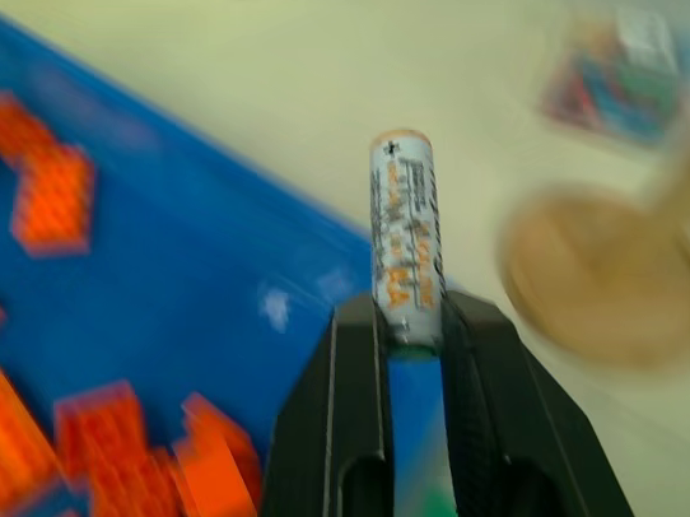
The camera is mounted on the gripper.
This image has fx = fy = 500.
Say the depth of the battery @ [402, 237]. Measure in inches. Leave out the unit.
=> 4.0
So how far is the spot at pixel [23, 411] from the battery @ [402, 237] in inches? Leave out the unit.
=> 7.4
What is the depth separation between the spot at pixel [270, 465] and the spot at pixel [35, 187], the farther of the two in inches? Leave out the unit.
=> 8.4
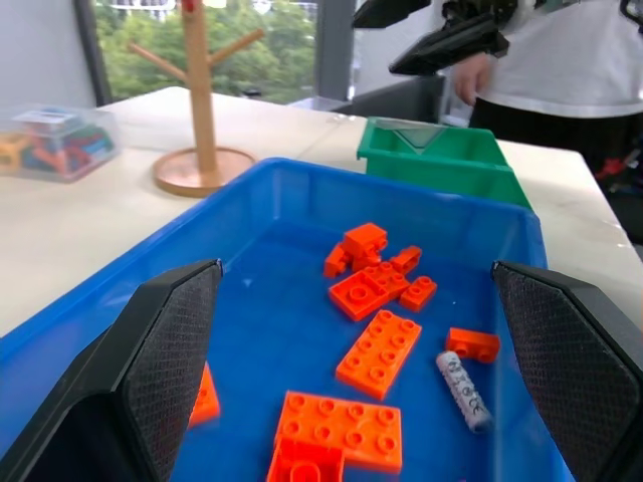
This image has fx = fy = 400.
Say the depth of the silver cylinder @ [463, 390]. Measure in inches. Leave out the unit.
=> 8.5
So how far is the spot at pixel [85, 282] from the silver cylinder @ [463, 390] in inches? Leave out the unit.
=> 8.3
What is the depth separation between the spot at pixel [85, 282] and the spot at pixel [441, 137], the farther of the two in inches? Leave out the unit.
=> 10.0
